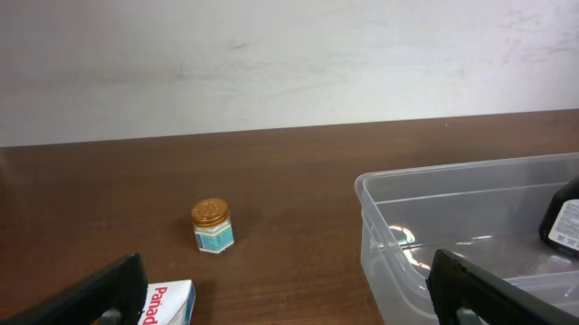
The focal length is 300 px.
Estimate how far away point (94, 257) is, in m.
0.33
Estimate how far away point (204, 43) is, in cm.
53.8
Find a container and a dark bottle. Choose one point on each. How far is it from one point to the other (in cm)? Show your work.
Container: pixel (210, 212), depth: about 30.8 cm
Dark bottle: pixel (559, 225), depth: about 29.6 cm
Gap across the image: about 35.9 cm
Depth gap = 30.8 - 29.6 = 1.2 cm
Total distance = sqrt(gap across the image^2 + depth gap^2) = sqrt(35.9^2 + 1.2^2) = 35.9 cm
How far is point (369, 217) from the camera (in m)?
0.23
